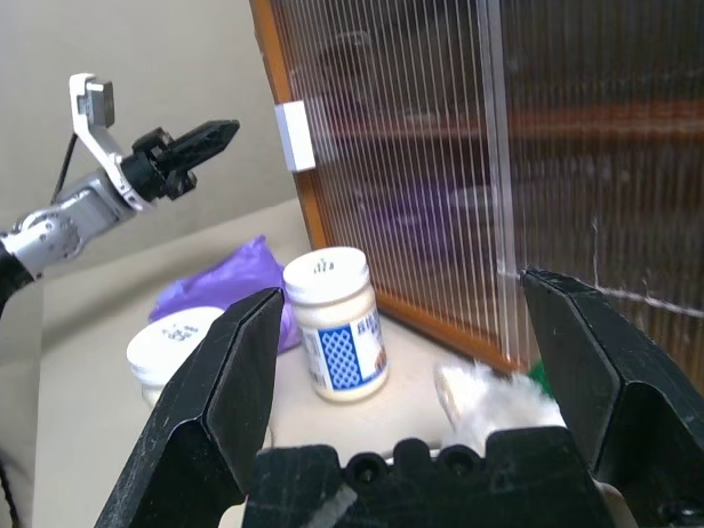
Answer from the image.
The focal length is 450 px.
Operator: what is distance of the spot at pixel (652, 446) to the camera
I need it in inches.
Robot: 2.6
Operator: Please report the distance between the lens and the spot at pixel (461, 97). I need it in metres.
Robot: 0.238
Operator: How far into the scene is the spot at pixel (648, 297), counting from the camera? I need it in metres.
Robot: 0.190
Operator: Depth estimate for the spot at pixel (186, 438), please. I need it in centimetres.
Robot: 6.5
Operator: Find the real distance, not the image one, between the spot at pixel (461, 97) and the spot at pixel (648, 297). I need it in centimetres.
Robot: 13.2
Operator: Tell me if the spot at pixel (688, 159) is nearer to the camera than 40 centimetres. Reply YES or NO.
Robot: YES.
